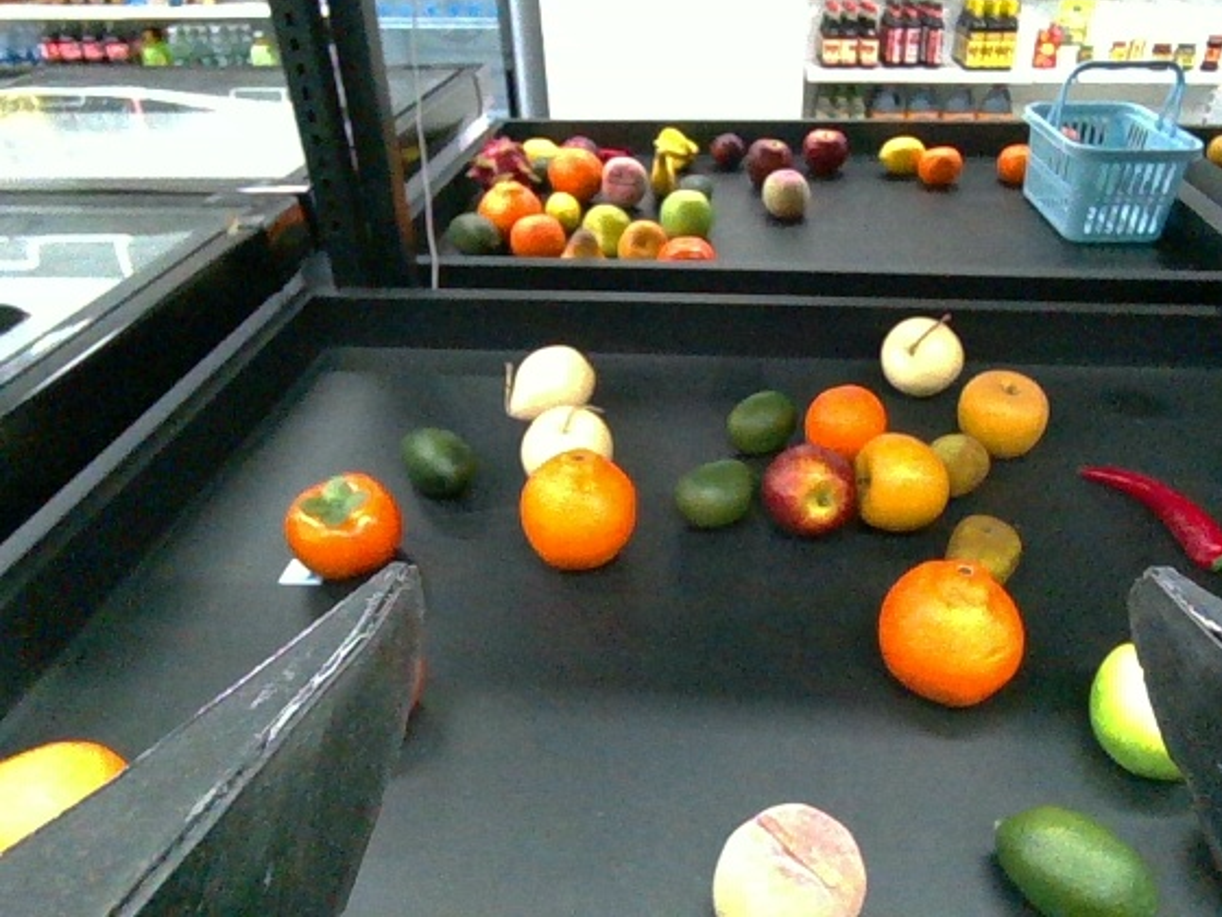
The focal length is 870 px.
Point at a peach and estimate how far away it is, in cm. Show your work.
Location: (791, 863)
Endpoints: (719, 860), (863, 860)
Apparent span = 863 − 719 = 144 px
Real span ≈ 7.8 cm
Depth = focal length × real span / apparent span = 870 × 7.8 / 144 = 47.1 cm
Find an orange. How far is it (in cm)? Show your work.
Location: (950, 632)
Endpoints: (904, 573), (994, 693)
Apparent span = √((994 − 904)² + (693 − 573)²) = 150 px
Real span ≈ 9.8 cm
Depth = focal length × real span / apparent span = 870 × 9.8 / 150 = 56.8 cm
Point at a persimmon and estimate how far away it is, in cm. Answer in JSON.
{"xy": [343, 527], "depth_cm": 69.2}
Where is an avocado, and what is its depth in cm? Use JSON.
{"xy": [1068, 863], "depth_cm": 46.3}
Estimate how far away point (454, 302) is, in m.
1.047
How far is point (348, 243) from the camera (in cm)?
103.4
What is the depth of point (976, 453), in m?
0.805
